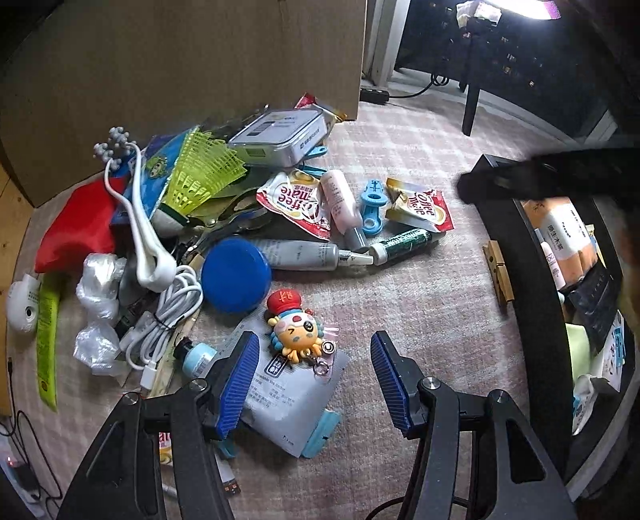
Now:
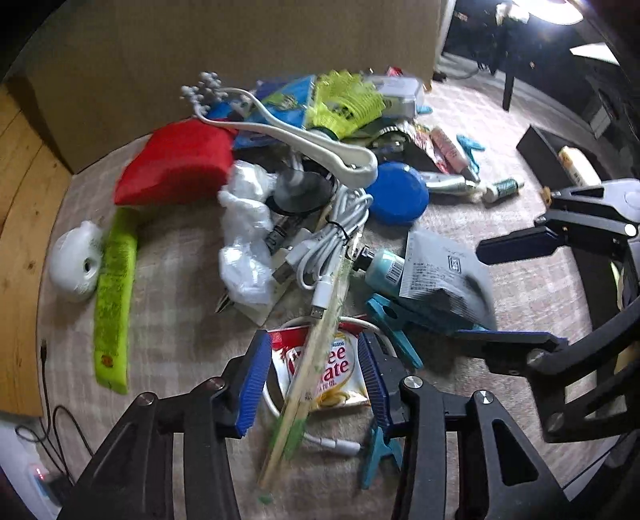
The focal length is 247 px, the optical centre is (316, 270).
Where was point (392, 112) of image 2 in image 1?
[268, 161]
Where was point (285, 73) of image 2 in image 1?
[187, 118]
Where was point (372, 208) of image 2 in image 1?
[206, 295]
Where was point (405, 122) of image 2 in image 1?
[279, 174]
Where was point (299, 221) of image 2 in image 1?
[150, 301]
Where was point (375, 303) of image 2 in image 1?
hidden
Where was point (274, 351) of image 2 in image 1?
hidden
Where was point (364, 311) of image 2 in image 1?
hidden
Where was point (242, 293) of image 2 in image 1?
[92, 367]
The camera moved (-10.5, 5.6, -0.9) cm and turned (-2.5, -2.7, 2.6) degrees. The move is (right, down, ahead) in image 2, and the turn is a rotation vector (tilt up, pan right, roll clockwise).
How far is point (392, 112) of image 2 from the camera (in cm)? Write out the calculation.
Match in image 1: (268, 161)
Lens distortion: too large to triangulate
Estimated depth ≈ 18.9 cm
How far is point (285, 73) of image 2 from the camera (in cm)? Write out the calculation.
Match in image 1: (187, 118)
Lens distortion: too large to triangulate
Estimated depth ≈ 21.5 cm
